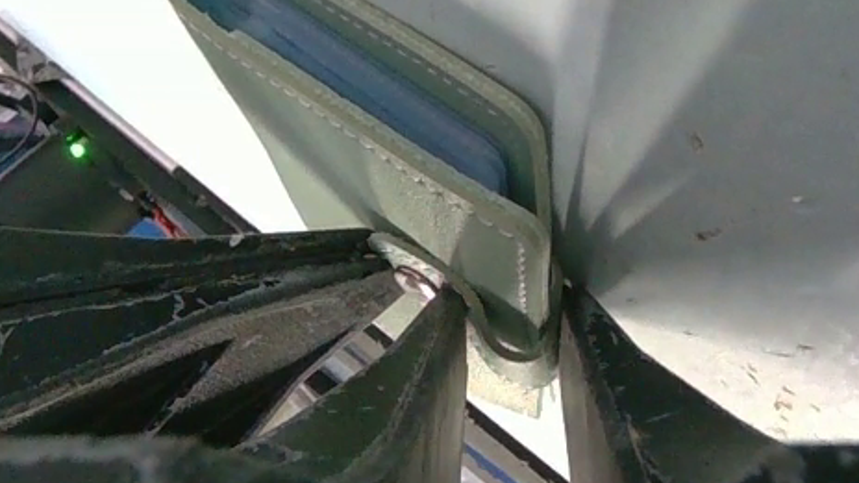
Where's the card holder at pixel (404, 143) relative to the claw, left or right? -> Left
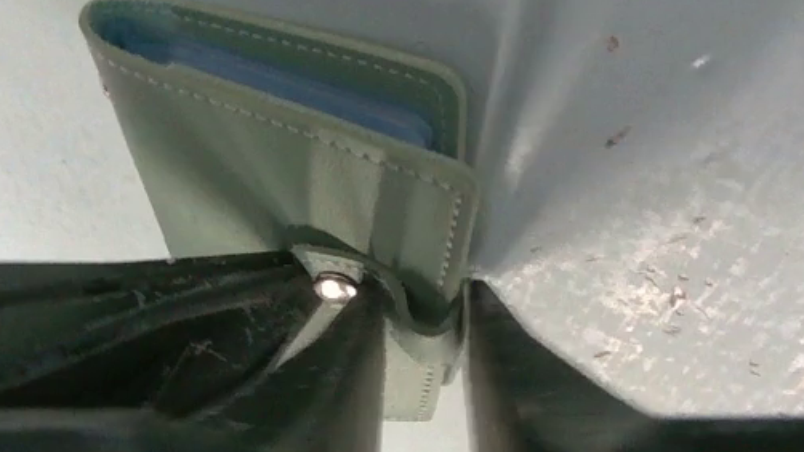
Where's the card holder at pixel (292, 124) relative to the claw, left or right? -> Left
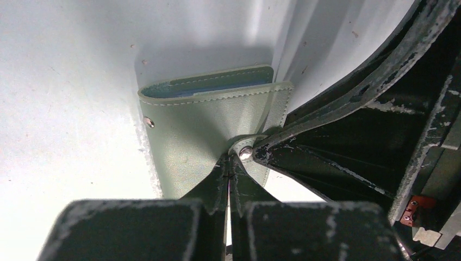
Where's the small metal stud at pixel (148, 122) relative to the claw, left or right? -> Left
